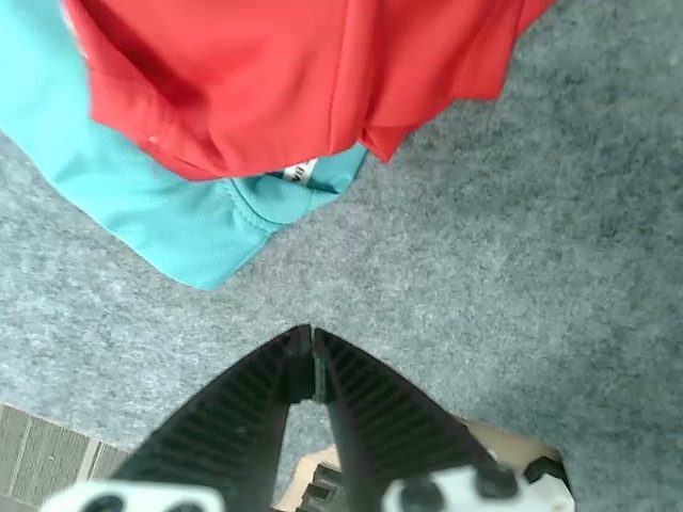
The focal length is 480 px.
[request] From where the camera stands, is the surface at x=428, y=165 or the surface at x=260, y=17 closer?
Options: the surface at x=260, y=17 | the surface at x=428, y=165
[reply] the surface at x=260, y=17
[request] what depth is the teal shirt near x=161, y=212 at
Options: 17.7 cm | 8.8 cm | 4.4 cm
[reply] 17.7 cm
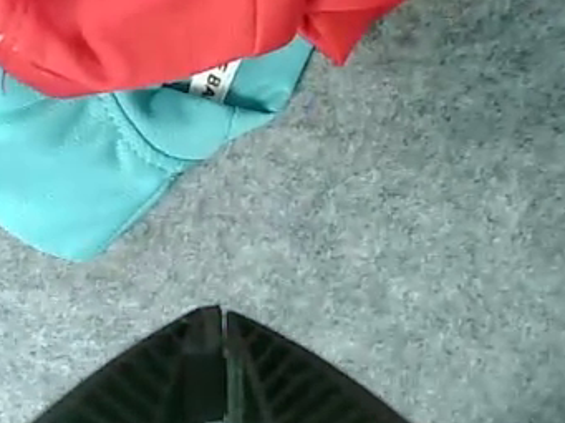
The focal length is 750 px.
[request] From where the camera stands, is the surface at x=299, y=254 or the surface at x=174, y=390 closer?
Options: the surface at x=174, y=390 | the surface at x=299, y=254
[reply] the surface at x=174, y=390
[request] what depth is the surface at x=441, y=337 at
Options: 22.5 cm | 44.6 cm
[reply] 22.5 cm
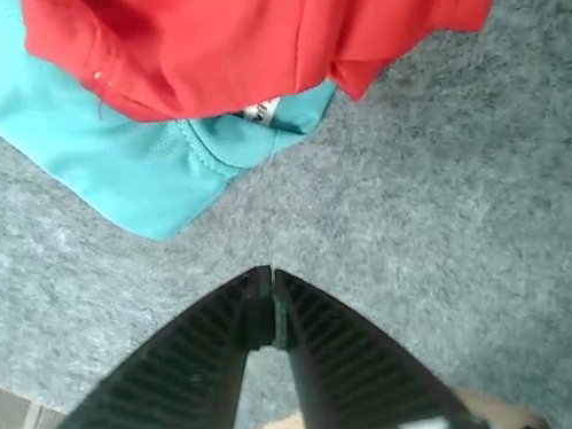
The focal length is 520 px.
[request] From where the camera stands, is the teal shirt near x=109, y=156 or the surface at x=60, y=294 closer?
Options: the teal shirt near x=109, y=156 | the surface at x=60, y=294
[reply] the teal shirt near x=109, y=156
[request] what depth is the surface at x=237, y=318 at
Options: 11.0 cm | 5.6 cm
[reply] 11.0 cm
